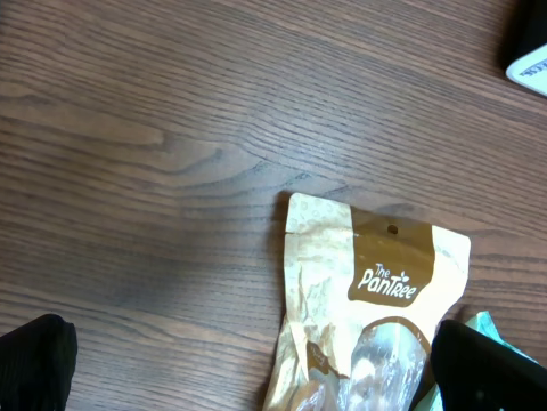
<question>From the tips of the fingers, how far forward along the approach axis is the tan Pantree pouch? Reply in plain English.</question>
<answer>To be level with the tan Pantree pouch, the gripper must still advance 124 mm.</answer>
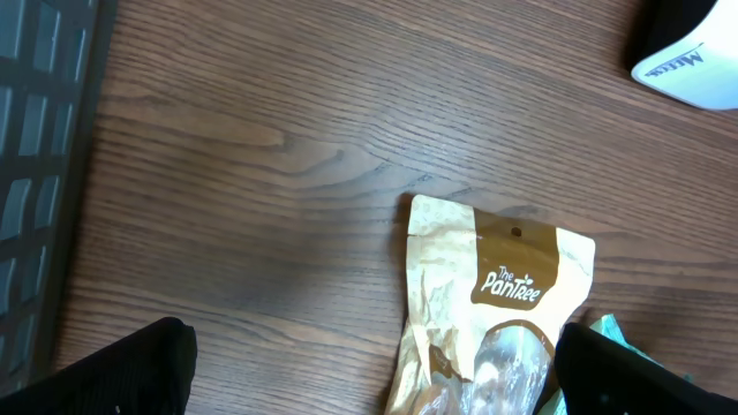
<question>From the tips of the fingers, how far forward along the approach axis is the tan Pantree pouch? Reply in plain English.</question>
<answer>To be level with the tan Pantree pouch, the gripper must still advance 123 mm.</answer>
